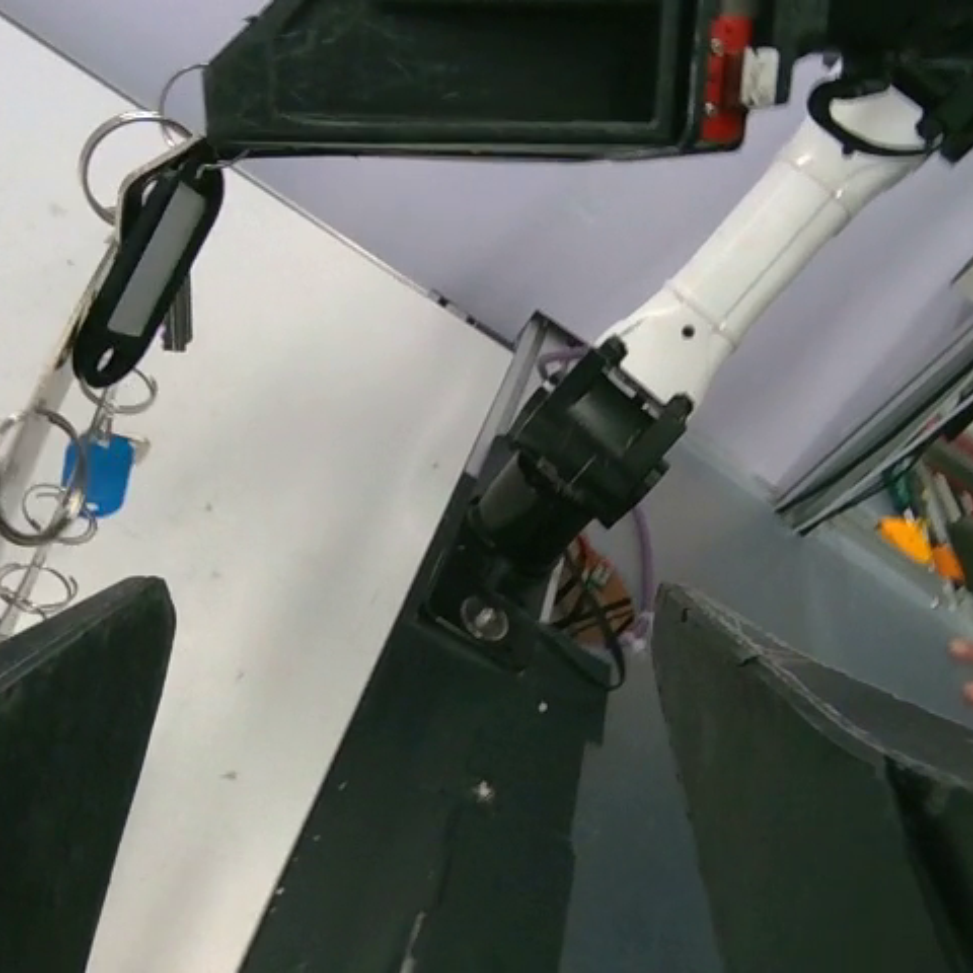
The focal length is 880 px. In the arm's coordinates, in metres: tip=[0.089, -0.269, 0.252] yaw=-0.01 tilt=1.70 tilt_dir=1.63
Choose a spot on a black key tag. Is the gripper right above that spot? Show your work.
Black key tag: at (173, 193)
Going straight down, the gripper lands: below the picture
Offset right in the picture: about -0.061 m
Offset up in the picture: about 0.051 m
Picture right, in the arm's axes = (cos(yaw), sin(yaw)) = (cos(-0.01), sin(-0.01)) = (1.000, -0.010)
Picture up, in the arm's axes = (-sin(yaw), cos(yaw)) = (0.010, 1.000)
Move = offset right * picture right + offset up * picture up = -0.061 * (1.000, -0.010) + 0.051 * (0.010, 1.000) = (-0.060, 0.052) m
New position = tip + move = (0.089, -0.269) + (-0.060, 0.052) = (0.029, -0.217) m
Distance to move = sqrt((-0.060)^2 + 0.052^2) = 0.079 m
Lined up (within 0.02 m)? 0.079 >= 0.02, so no
